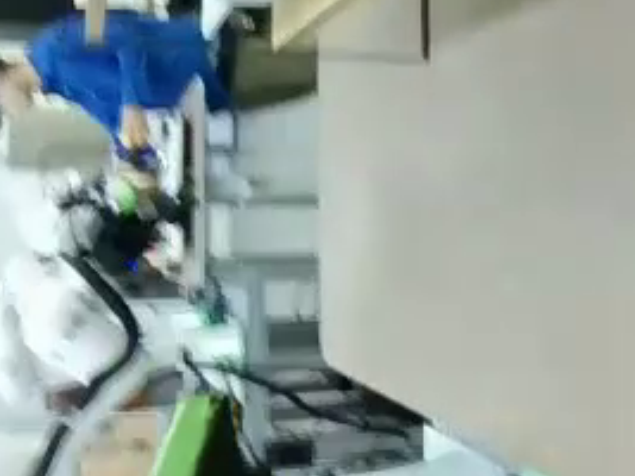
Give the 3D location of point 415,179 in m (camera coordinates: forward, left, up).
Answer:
(0.889, -0.102, 0.061)

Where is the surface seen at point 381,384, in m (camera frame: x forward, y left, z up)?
(1.010, -0.074, -0.175)

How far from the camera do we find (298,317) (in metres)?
2.843

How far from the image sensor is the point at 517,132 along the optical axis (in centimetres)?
67.7

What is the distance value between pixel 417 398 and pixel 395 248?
17.0 centimetres

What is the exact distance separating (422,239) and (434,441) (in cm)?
42.2

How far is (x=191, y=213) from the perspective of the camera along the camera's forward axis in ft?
8.230

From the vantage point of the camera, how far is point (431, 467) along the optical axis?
1.079 m

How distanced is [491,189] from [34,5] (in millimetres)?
5334

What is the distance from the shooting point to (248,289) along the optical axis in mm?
2528

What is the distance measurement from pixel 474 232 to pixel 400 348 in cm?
22.7

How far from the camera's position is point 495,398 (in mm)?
723

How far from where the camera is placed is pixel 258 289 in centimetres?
254.9

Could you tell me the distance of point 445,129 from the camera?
0.814 meters

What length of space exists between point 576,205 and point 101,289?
716 millimetres

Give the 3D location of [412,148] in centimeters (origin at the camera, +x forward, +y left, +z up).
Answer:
(89.6, -10.0, 9.4)

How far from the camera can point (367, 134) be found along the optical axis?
1.030 meters

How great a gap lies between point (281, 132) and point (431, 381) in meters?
3.647
